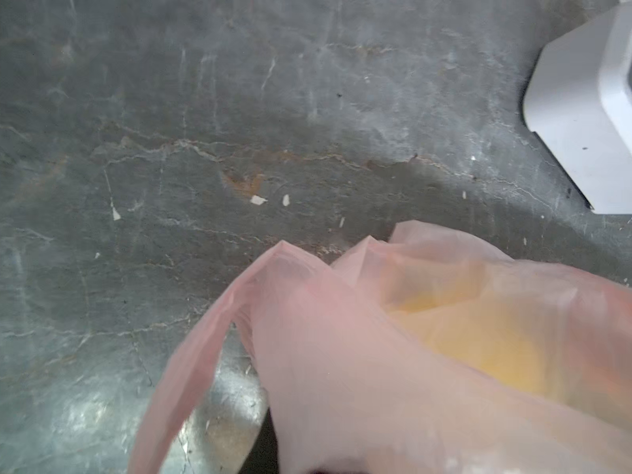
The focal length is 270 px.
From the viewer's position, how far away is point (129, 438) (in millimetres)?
113

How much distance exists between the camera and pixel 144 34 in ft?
0.34

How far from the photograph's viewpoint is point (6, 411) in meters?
0.10

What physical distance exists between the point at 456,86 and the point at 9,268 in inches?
9.43

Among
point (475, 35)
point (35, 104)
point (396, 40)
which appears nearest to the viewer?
point (35, 104)

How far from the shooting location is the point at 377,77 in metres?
0.15

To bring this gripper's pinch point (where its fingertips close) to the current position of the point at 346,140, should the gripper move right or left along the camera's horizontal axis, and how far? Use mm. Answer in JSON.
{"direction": "right", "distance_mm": 21}

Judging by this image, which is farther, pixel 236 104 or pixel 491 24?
pixel 491 24

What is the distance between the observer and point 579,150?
0.630ft

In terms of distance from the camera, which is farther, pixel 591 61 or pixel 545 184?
pixel 545 184

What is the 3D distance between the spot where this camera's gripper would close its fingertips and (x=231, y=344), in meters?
0.05

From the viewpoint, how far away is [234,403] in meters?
0.13

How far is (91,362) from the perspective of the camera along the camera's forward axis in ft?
0.35

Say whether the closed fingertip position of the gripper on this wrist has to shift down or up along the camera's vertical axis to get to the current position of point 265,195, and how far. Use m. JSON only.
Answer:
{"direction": "up", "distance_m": 0.066}

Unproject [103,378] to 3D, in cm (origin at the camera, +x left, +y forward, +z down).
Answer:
(8.8, 10.7, 5.4)

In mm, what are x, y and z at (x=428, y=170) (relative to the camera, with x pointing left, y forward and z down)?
(-69, 167, -39)

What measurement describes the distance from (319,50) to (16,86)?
12.4 cm

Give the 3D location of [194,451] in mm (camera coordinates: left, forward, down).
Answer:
(57, 125, 93)

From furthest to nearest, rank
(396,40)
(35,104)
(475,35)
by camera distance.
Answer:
(475,35)
(396,40)
(35,104)

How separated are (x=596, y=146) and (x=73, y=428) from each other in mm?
322

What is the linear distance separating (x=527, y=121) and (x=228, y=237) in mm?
219

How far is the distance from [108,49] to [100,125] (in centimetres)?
2.8

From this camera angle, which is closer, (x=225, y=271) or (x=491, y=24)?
(x=225, y=271)

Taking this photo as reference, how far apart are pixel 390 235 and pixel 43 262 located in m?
0.16

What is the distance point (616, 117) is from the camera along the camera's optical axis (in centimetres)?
16.3

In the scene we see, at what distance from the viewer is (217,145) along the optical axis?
0.384 feet

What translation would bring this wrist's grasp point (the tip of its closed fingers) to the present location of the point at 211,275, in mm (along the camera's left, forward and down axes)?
(43, 25, -31)
